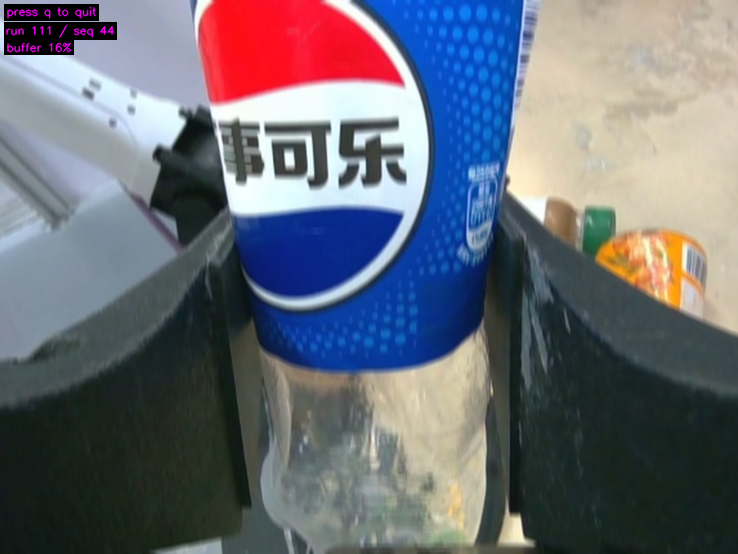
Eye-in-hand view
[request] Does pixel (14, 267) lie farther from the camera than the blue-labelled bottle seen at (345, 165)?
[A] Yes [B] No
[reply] [A]
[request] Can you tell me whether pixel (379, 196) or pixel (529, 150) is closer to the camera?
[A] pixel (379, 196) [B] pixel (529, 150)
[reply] [A]
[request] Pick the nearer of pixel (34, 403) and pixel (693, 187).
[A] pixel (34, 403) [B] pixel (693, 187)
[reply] [A]
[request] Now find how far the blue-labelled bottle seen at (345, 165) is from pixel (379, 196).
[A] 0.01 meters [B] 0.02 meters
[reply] [A]
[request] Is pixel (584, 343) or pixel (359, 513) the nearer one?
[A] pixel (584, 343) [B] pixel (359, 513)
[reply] [A]
